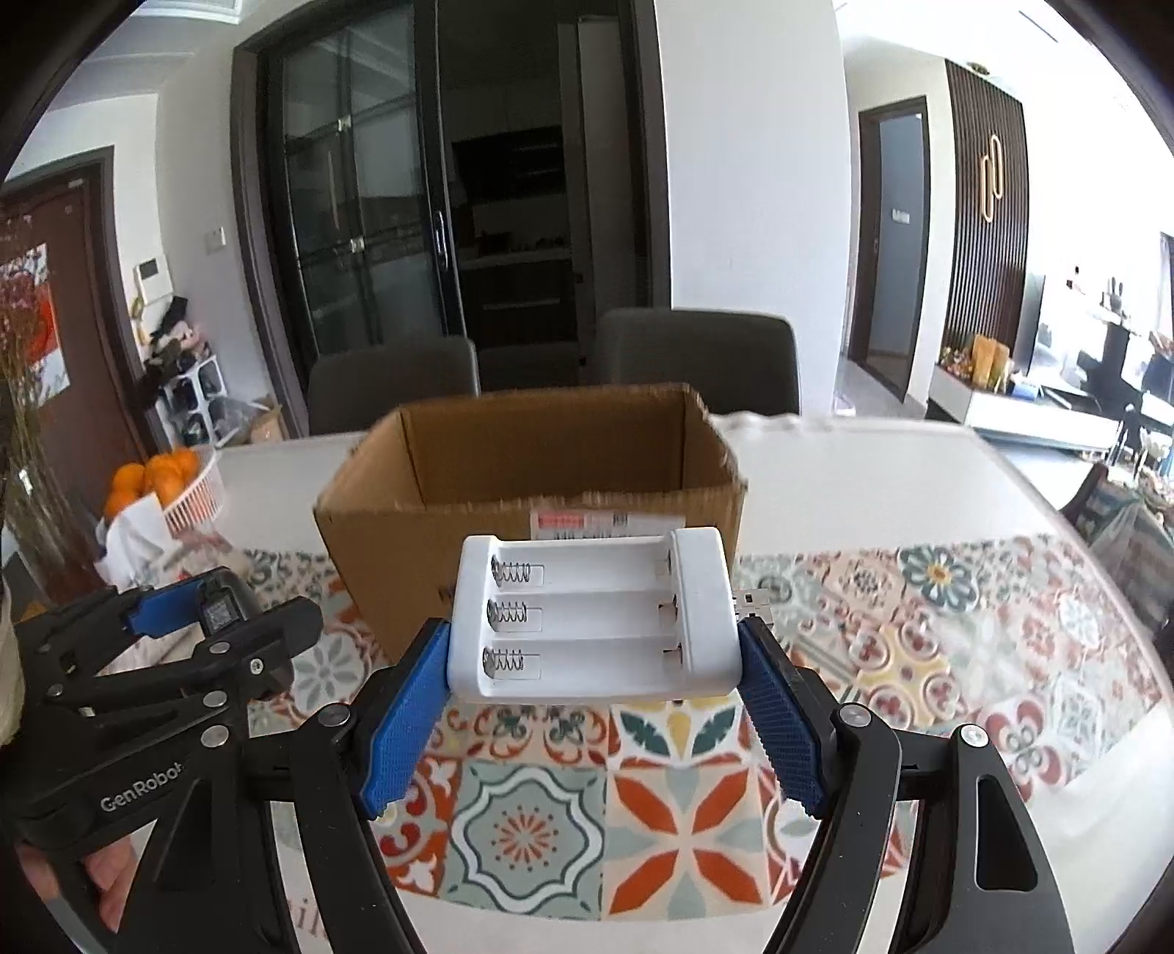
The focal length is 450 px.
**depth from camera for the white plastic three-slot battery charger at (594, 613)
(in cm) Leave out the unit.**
12.2

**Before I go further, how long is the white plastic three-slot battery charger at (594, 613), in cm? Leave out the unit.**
7.4

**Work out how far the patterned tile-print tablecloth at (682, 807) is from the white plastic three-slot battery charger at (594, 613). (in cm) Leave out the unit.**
19.0

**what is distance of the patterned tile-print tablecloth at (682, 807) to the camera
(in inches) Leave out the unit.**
8.8

